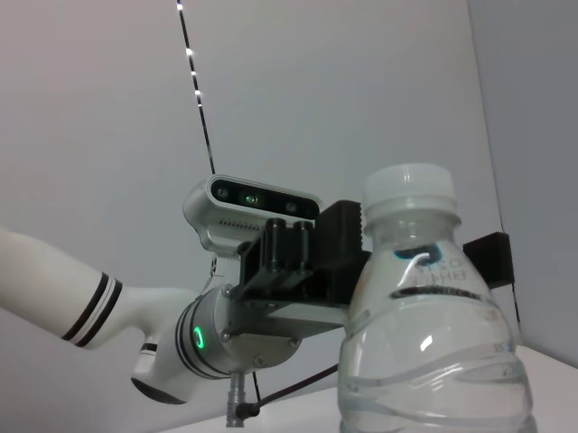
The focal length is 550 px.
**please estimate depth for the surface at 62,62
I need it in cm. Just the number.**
70.5

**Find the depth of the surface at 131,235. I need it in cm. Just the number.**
73.4

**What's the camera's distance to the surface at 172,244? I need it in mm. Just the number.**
745

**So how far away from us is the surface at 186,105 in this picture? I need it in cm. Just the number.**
73.7

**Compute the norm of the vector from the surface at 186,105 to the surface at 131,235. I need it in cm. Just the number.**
18.9

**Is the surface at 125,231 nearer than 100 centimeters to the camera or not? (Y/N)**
Y

